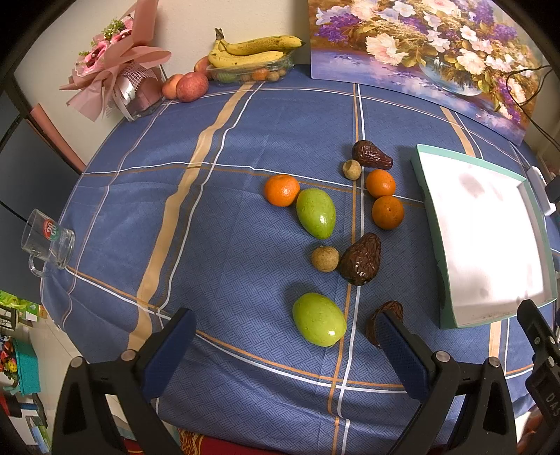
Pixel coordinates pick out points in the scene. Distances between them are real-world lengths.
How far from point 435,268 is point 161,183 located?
369 mm

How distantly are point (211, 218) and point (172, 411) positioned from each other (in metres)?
0.226

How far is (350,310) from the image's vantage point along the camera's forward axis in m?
0.185

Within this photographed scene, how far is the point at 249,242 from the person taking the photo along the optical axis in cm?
22.0

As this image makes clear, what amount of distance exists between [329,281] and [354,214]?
0.259 ft

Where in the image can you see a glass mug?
(47, 240)

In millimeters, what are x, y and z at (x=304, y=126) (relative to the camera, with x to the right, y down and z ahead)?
(31, -173, 277)

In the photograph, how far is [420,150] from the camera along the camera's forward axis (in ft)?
0.719

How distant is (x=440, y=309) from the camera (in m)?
0.170

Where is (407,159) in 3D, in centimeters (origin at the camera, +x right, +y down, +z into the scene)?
(17.0, -11.7, 24.0)

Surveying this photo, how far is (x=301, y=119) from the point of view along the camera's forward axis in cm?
28.4

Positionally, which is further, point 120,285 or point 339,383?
point 120,285

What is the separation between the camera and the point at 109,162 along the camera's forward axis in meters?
0.324

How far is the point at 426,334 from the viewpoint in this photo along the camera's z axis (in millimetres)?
165

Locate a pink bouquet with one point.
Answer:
[119, 77]

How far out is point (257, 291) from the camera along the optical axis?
20.1cm

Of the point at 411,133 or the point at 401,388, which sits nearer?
the point at 401,388

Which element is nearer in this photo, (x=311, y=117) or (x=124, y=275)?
(x=124, y=275)

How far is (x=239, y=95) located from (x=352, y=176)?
0.287 metres

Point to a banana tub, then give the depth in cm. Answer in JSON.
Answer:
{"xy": [240, 75], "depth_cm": 34.6}
